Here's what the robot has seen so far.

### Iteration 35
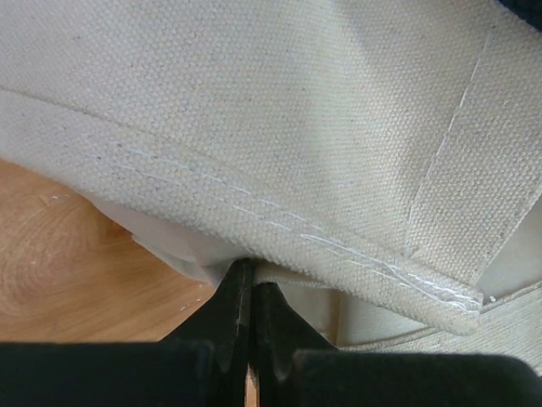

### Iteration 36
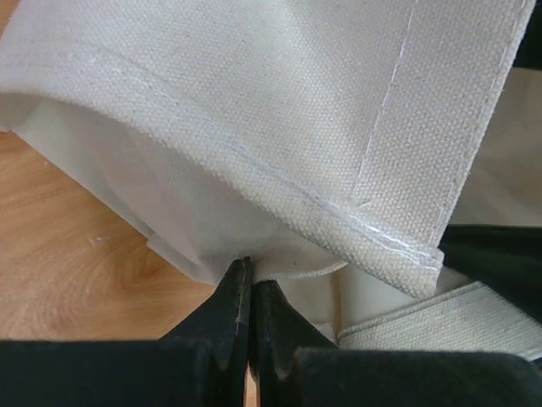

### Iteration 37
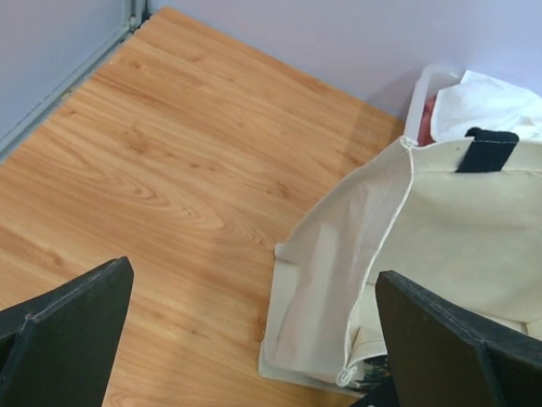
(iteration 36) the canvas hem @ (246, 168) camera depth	8.7 cm
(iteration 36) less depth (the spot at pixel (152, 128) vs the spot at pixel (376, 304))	The spot at pixel (152, 128)
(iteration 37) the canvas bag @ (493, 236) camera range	40.0 cm
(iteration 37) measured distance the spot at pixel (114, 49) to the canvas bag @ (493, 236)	56.0 cm
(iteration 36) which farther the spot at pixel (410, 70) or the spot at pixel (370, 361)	The spot at pixel (410, 70)
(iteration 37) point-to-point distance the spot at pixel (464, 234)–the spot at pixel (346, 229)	15.3 cm
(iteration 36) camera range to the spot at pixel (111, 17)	9.0 cm
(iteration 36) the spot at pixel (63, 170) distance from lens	21.7 cm
